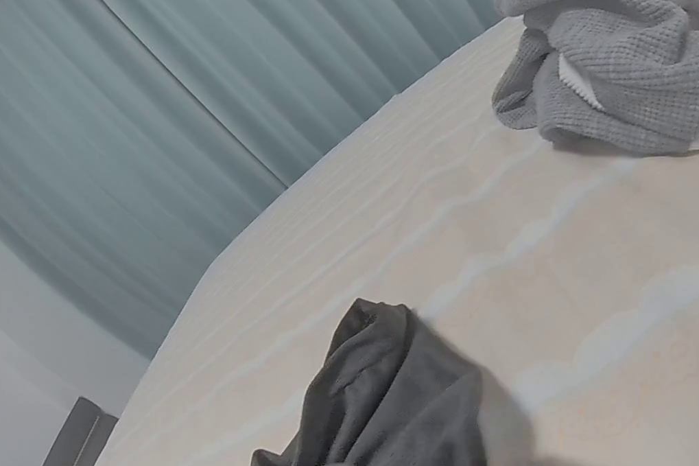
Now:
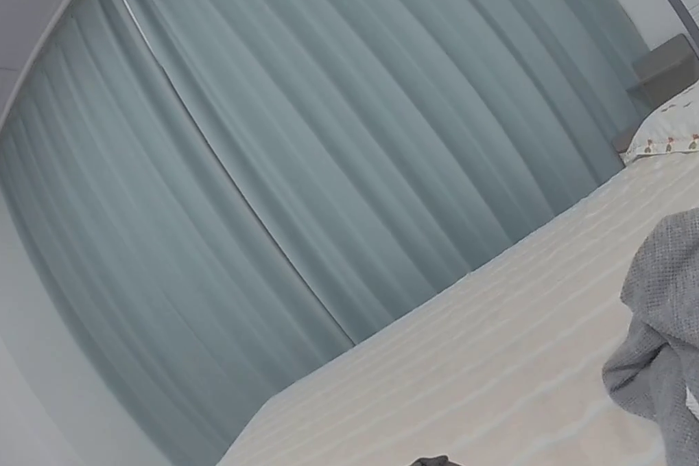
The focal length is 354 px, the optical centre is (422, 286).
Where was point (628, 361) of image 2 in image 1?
[513, 78]
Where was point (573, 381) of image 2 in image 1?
[470, 126]
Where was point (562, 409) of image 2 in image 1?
[454, 147]
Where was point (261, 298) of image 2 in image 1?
[192, 163]
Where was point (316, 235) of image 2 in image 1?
[238, 85]
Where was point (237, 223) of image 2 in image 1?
[154, 89]
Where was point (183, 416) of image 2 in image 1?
[142, 306]
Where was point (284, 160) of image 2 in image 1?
[194, 12]
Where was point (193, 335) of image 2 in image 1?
[133, 218]
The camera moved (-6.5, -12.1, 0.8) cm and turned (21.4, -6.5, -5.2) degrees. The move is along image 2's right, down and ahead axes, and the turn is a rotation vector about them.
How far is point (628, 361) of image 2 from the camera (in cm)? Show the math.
Match in image 1: (513, 78)
Lens distortion: too large to triangulate
Depth by eye ≈ 28.1 cm
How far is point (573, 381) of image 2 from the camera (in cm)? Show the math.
Match in image 1: (470, 126)
Lens distortion: too large to triangulate
Depth by eye ≈ 35.0 cm
